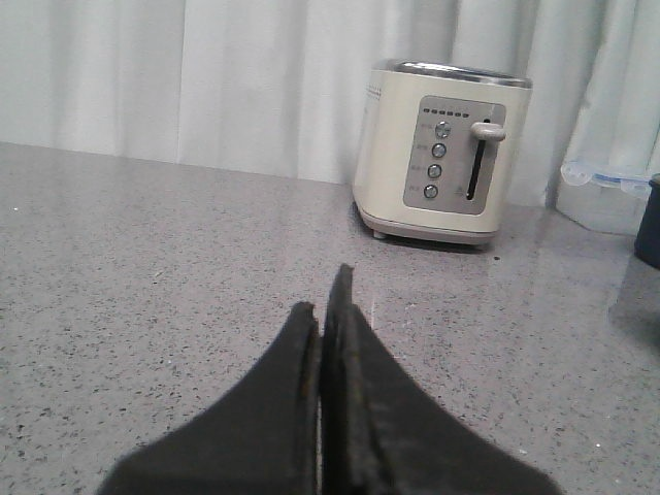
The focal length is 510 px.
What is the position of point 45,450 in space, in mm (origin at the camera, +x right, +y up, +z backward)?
(-121, -95, -217)

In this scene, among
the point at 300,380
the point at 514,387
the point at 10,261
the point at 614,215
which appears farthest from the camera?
the point at 614,215

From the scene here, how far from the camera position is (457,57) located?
0.72 m

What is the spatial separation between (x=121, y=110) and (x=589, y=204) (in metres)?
0.66

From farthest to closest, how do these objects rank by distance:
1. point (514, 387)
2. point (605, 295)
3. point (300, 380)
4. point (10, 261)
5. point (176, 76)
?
point (176, 76)
point (605, 295)
point (10, 261)
point (514, 387)
point (300, 380)

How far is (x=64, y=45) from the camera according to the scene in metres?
0.70

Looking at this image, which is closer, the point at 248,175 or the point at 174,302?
the point at 174,302

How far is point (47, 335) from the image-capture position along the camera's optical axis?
298 mm

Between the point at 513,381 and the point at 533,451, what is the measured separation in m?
0.06

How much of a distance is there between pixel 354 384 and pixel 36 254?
39.9cm

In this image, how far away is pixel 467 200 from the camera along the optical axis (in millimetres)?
502

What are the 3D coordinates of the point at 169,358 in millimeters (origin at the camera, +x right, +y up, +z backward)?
(-91, -75, -290)

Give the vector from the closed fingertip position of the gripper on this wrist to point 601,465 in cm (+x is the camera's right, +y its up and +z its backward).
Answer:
(13.2, -8.3, -13.3)

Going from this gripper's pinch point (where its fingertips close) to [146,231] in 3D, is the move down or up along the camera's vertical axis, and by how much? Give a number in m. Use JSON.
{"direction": "up", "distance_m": 0.028}

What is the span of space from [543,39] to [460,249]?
0.35 meters

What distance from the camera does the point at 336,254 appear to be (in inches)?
18.88

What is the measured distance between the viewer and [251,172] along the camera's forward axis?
76.4 cm

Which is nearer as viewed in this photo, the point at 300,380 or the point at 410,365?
the point at 300,380

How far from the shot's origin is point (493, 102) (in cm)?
47.5

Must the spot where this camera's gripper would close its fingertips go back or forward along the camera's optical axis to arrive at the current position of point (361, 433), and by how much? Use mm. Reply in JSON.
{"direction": "back", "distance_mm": 52}

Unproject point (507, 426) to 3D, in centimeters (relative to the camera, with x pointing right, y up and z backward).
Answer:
(9.3, -10.5, -26.9)

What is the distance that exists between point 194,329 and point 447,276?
0.23m

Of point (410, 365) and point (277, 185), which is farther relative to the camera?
point (277, 185)

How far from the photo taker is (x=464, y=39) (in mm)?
716

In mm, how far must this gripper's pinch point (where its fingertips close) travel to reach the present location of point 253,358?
194

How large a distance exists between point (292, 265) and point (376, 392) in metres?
0.37

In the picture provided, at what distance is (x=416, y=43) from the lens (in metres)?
0.73
